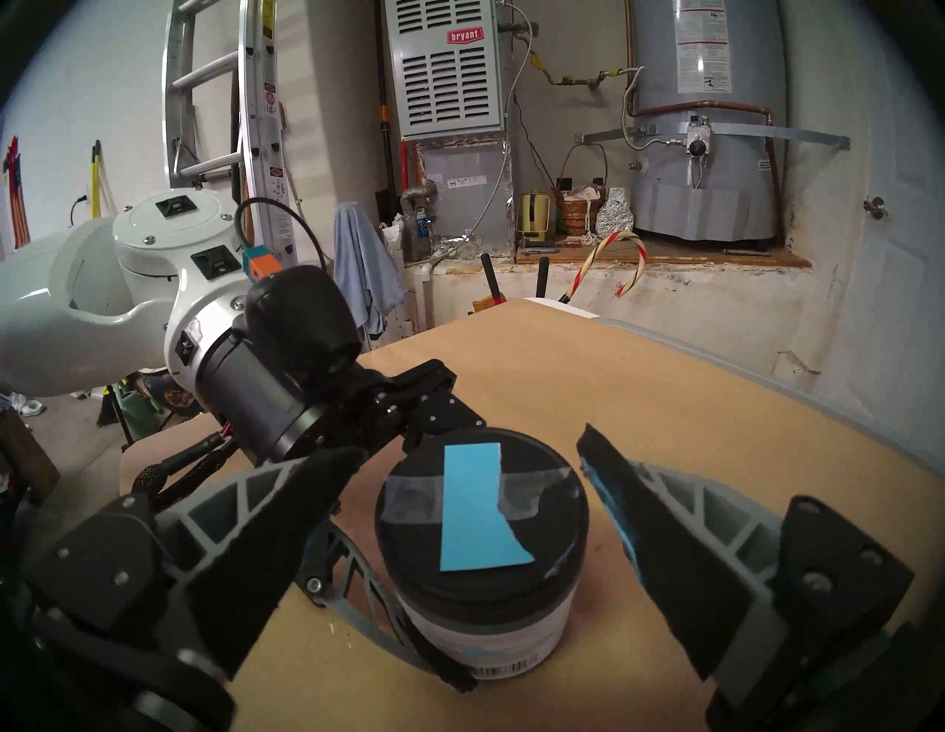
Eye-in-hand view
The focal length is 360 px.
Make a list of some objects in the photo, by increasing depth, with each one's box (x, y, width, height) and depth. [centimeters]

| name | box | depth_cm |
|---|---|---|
| black lidded jar | [375, 428, 214, 251] | 9.0 |
| aluminum ladder | [163, 0, 135, 268] | 93.1 |
| gray water heater | [633, 0, 153, 242] | 99.3 |
| blue cloth towel | [334, 203, 73, 134] | 112.2 |
| brown wicker basket | [556, 190, 50, 46] | 146.5 |

